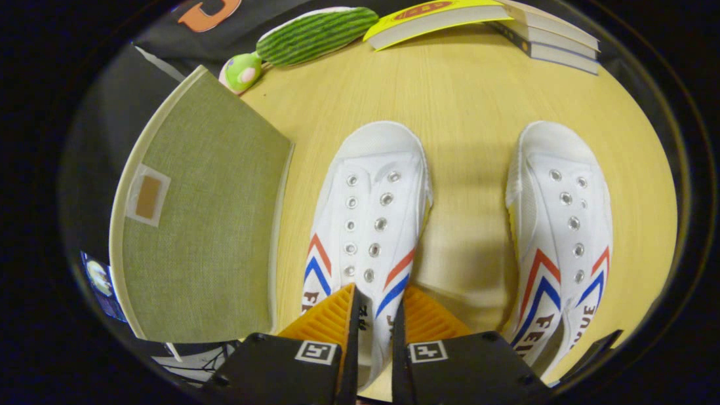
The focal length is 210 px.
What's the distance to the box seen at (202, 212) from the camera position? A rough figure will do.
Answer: about 14 cm
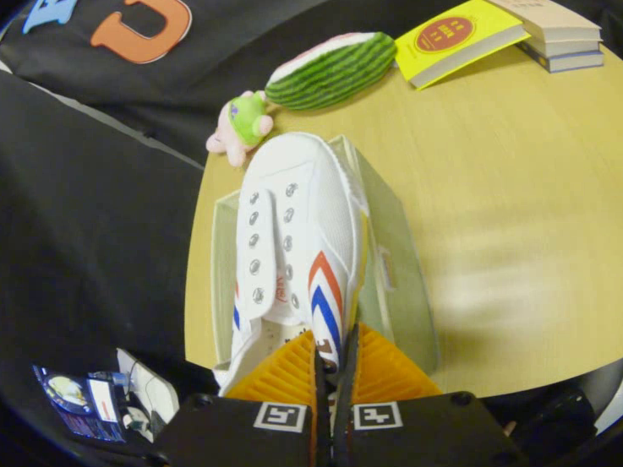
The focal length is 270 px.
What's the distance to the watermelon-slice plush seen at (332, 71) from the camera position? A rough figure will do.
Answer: about 41 cm
